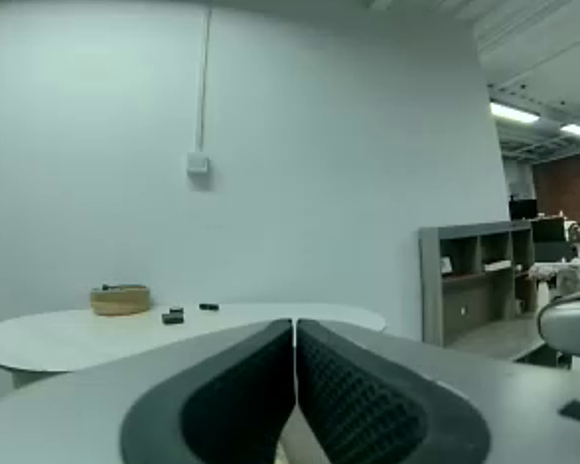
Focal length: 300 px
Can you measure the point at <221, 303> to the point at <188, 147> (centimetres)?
roughly 67.1 centimetres
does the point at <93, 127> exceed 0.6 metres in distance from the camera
yes
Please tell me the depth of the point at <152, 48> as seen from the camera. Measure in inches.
Roughly 44.7 inches from the viewpoint.
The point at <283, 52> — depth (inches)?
It's 52.2 inches away.
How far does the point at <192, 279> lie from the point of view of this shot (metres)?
The camera is 1.202 metres from the point at <192, 279>.
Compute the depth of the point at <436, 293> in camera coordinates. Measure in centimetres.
It's about 142.4 centimetres away.
